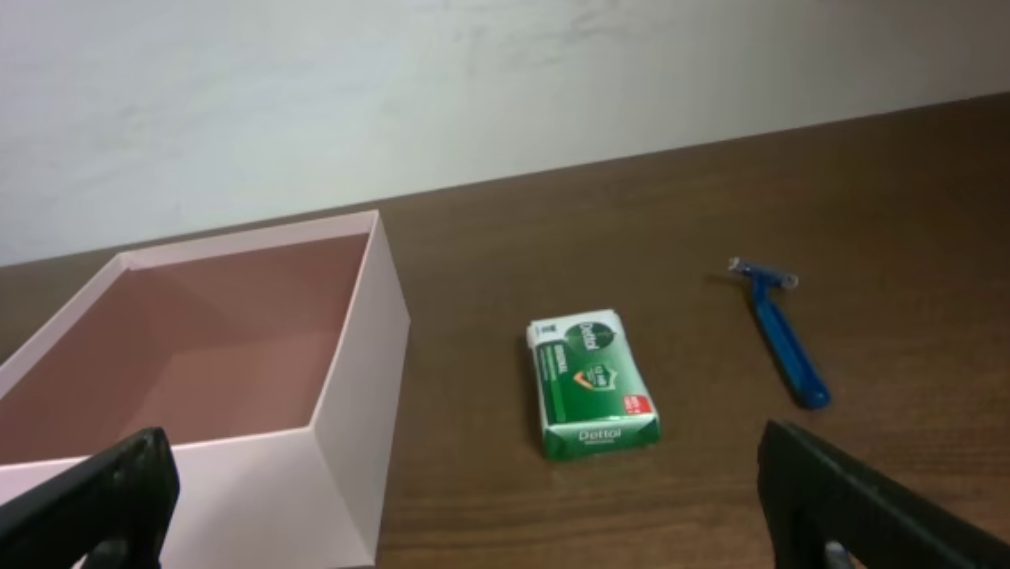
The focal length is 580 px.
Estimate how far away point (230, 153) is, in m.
0.626
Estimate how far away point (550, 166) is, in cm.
62.8
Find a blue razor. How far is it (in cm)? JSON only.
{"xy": [767, 276], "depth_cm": 37.5}
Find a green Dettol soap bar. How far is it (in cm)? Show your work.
Location: (596, 406)
Opposite edges: (538, 392), (638, 375)
Size in pixels = √((638 − 538)² + (392 − 375)²) = 101 px
Physical size ≈ 5.3 cm
Depth = focal length × physical size ÷ size in pixels = 580 × 5.3 ÷ 101 = 30.4 cm
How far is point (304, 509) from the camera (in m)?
0.240
